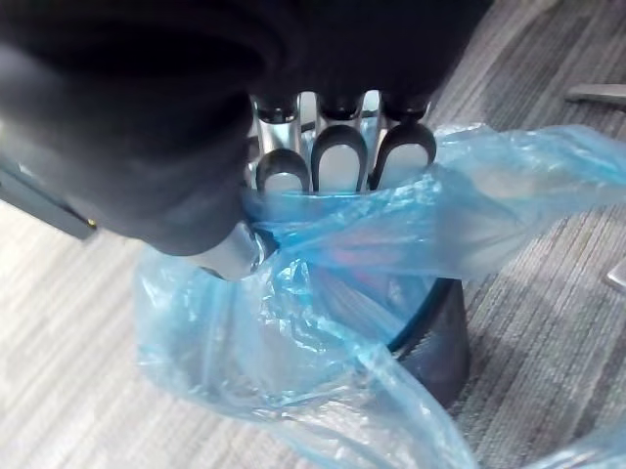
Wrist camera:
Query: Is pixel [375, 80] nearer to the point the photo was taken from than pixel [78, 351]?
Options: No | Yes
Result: Yes
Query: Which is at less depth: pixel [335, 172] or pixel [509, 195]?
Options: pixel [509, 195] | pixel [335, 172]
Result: pixel [335, 172]
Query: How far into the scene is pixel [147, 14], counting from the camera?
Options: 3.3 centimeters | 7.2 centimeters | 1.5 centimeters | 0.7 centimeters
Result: 3.3 centimeters
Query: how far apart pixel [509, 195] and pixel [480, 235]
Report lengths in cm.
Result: 1.7 centimeters
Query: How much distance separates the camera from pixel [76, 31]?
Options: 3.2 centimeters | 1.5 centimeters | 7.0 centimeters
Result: 3.2 centimeters
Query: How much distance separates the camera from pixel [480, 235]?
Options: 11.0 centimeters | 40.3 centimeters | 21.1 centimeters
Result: 11.0 centimeters
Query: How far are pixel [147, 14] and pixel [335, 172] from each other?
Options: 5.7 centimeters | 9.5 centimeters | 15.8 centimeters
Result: 5.7 centimeters
